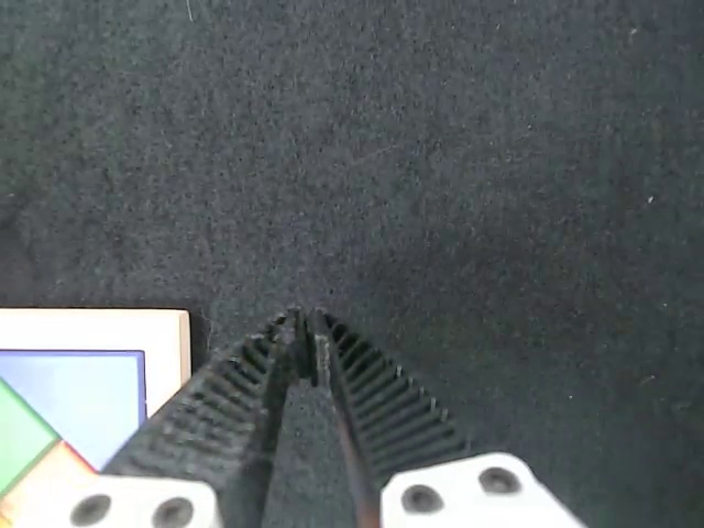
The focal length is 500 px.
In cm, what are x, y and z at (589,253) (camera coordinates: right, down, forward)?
(7.1, -0.1, 14.6)

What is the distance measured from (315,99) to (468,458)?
0.345 ft

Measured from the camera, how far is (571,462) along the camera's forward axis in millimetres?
148

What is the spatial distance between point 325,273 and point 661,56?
0.115 meters

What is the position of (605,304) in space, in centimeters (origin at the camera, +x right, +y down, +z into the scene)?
(7.6, 1.4, 14.6)

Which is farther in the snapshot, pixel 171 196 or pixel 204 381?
pixel 171 196

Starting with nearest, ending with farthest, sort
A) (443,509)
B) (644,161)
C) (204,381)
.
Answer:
(443,509)
(204,381)
(644,161)

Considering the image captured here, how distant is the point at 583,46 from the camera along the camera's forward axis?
0.143 meters

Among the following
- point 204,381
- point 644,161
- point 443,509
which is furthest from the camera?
point 644,161

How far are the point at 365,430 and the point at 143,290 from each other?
90 millimetres

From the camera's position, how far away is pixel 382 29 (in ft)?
0.474

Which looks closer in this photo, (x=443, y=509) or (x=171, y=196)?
(x=443, y=509)

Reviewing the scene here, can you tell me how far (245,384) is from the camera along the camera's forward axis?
0.100m

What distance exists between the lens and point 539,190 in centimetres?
14.5

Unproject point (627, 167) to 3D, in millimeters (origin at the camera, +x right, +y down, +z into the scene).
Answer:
(81, -26, 144)

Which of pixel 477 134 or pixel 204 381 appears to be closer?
pixel 204 381

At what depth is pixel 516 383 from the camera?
0.485ft

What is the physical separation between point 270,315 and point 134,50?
0.087 m

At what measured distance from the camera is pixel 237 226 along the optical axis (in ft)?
0.488

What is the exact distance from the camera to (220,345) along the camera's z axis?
15.0cm

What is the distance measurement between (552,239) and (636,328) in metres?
0.036

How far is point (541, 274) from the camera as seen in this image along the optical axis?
5.76 inches

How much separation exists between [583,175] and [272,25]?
100 mm
